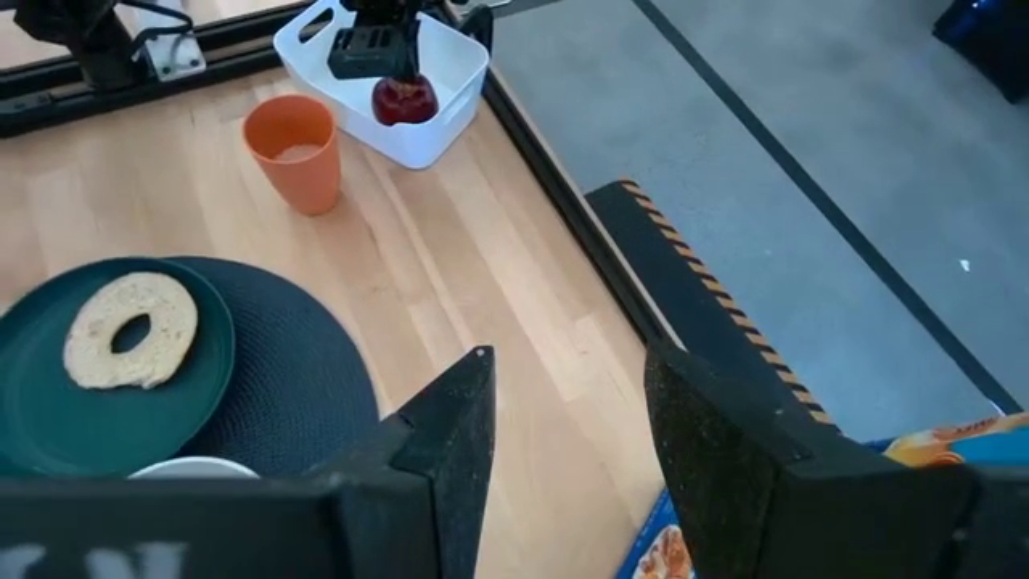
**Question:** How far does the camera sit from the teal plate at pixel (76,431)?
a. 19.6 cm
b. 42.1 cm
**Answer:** b

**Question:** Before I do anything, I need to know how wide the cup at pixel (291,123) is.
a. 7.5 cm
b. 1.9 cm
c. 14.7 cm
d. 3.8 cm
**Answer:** a

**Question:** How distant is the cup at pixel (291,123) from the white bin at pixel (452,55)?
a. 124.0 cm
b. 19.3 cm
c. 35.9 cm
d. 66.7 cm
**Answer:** b

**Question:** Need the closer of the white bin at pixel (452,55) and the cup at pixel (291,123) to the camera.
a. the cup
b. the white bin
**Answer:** a

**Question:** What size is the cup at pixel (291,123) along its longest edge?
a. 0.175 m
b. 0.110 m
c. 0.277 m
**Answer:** b

